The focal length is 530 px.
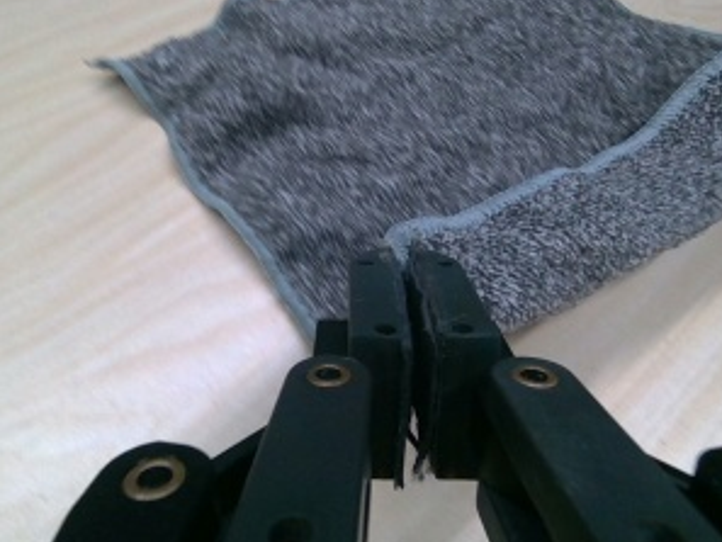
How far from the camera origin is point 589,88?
0.241m

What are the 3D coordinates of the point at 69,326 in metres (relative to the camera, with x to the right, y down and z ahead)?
(-0.094, 0.018, 0.168)

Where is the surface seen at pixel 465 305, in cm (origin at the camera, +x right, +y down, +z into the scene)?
(1.8, 0.6, 8.9)

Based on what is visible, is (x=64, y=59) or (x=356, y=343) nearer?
(x=356, y=343)

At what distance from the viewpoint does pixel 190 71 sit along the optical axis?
228 mm

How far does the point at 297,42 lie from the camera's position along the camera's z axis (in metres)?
0.241

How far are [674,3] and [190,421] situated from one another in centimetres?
34.1

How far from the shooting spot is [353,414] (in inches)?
2.61

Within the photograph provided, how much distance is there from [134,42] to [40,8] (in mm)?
65

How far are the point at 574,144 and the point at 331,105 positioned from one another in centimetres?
10.4

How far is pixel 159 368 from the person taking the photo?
161 mm

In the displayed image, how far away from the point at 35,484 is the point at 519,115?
22.0 cm

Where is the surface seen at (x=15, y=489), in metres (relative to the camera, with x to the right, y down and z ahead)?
(-0.093, 0.059, 0.140)

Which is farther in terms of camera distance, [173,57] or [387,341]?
[173,57]

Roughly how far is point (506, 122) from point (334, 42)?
0.292 feet

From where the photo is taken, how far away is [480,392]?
3.09 inches

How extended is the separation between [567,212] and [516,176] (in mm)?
50

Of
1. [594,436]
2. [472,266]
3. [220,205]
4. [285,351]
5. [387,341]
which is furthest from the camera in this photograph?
[220,205]

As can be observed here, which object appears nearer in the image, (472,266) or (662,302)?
(472,266)

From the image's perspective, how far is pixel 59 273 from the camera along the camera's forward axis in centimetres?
18.0

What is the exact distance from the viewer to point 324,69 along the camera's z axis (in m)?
0.239

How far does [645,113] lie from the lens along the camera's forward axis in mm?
234

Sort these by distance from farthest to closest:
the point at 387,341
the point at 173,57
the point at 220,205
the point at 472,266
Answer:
the point at 173,57
the point at 220,205
the point at 472,266
the point at 387,341
